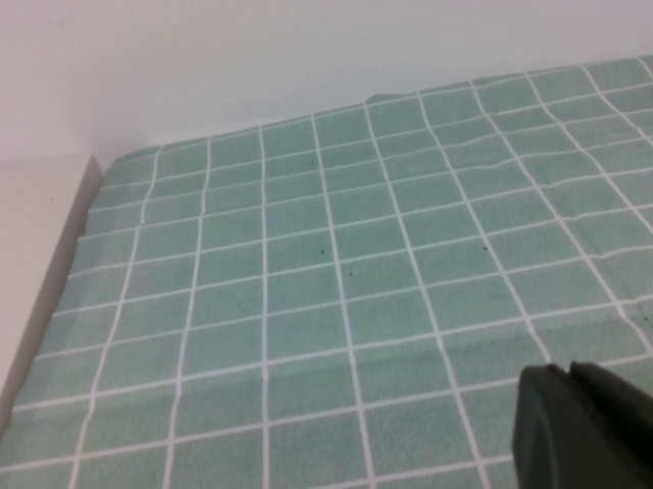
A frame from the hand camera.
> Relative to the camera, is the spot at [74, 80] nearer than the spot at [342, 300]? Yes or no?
no
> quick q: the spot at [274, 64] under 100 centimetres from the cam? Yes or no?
yes
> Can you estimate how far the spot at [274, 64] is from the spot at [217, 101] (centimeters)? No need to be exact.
roughly 7 centimetres
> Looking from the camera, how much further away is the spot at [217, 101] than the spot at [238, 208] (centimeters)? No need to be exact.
roughly 9 centimetres
